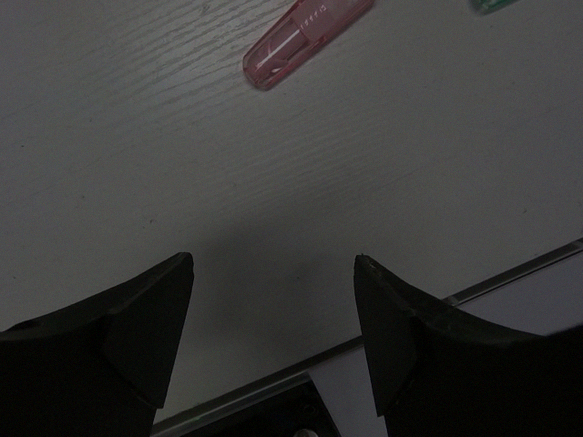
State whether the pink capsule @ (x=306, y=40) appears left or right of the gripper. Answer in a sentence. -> The lateral correction needed for the pink capsule @ (x=306, y=40) is to the right.
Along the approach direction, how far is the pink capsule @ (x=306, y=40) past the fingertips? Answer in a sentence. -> Only counting the approach direction, the pink capsule @ (x=306, y=40) is forward of the fingertip plane by 115 millimeters.
